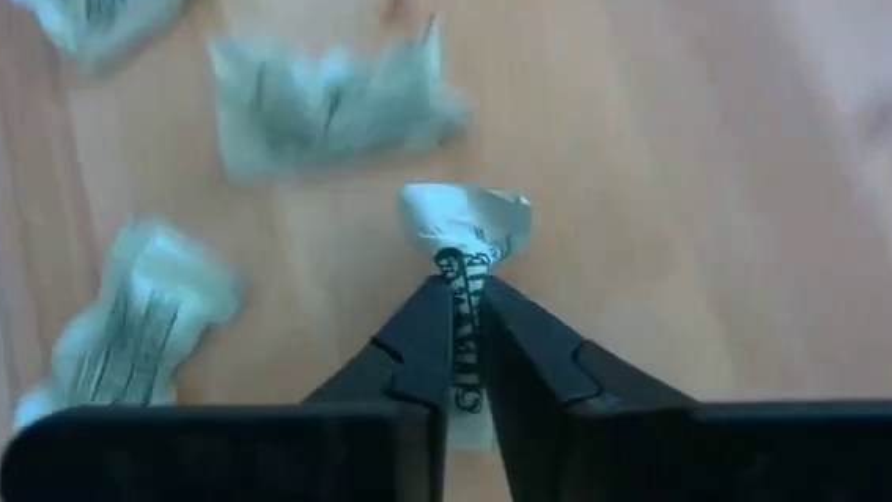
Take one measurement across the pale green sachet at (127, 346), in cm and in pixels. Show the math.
Physical size ≈ 2.6 cm
Edge pixels: (76, 316), (172, 373)
Size in pixels = √((172 - 76)² + (373 - 316)²) = 112 px
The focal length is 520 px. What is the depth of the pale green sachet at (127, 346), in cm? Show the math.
Depth = focal length × physical size / size in pixels = 520 × 2.6 / 112 = 12.1 cm
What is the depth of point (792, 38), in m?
0.124
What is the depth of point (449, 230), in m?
0.107
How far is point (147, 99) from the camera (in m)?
0.127
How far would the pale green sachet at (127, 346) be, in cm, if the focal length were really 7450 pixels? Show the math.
Depth = focal length × physical size / size in pixels = 7450 × 2.6 / 112 = 172.9 cm
